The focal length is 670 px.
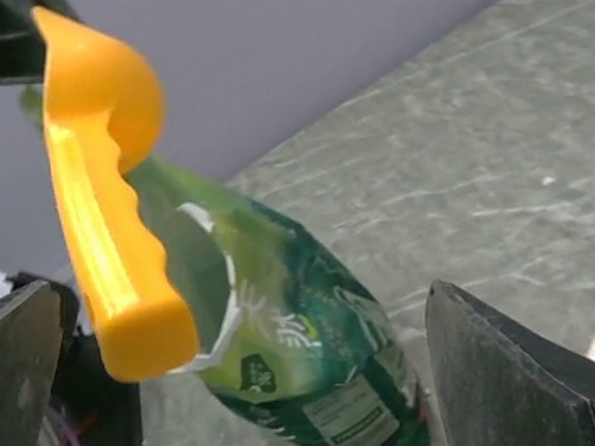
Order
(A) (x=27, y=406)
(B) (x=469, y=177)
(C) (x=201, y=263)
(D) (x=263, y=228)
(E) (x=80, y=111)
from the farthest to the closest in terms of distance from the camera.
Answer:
(B) (x=469, y=177), (D) (x=263, y=228), (C) (x=201, y=263), (E) (x=80, y=111), (A) (x=27, y=406)

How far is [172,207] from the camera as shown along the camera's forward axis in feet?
1.210

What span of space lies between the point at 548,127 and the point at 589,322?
0.228 metres

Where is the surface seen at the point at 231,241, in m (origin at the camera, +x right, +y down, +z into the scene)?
(-0.037, 0.010, 0.364)

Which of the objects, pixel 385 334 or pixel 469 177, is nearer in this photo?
pixel 385 334

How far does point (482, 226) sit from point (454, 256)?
0.038m

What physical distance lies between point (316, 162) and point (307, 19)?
0.190m

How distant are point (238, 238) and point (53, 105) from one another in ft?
0.544

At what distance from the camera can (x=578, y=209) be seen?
54.1 cm

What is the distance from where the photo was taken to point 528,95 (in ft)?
2.214

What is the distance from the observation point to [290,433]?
43.9 cm

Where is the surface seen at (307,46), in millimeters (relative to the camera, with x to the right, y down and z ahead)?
(12, -228, 851)

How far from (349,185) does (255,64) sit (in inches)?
9.15

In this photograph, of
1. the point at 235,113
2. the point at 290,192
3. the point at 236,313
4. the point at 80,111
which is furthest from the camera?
the point at 235,113

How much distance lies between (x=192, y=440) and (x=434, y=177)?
1.103 ft

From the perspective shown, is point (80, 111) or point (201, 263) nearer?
point (80, 111)

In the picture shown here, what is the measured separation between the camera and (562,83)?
0.661m

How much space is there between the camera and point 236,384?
1.100 ft

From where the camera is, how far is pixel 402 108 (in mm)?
776

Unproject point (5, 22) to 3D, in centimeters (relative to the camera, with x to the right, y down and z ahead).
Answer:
(-14.9, -10.3, 32.9)

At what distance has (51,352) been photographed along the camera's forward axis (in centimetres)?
14.3

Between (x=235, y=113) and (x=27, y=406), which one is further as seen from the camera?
(x=235, y=113)

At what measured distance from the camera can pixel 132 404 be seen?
0.645m
